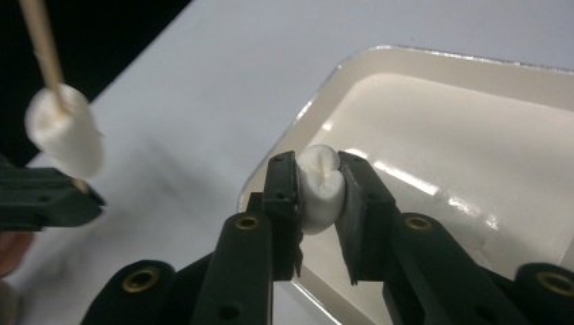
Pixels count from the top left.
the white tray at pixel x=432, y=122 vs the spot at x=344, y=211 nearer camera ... the spot at x=344, y=211
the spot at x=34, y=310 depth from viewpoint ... 237 millimetres
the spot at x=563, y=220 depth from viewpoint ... 120 millimetres
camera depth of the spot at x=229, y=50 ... 310 millimetres
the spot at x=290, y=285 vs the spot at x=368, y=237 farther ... the spot at x=290, y=285
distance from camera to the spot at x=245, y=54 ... 292 millimetres
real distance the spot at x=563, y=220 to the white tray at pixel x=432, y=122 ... 73 millimetres
